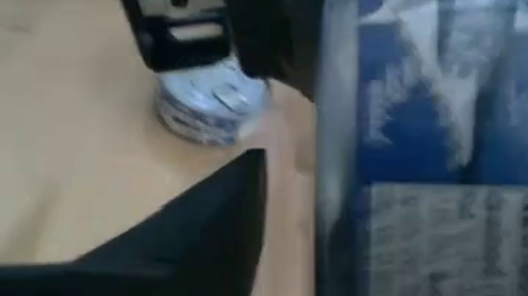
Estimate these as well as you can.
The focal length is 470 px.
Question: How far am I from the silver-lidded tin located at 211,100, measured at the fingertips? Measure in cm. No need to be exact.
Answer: 24 cm.

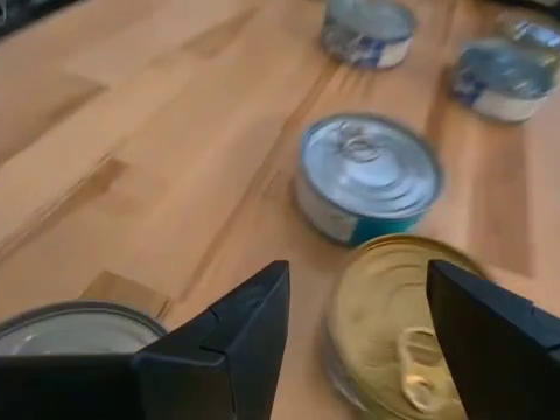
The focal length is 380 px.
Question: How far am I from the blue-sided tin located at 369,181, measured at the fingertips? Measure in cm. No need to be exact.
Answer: 11 cm.

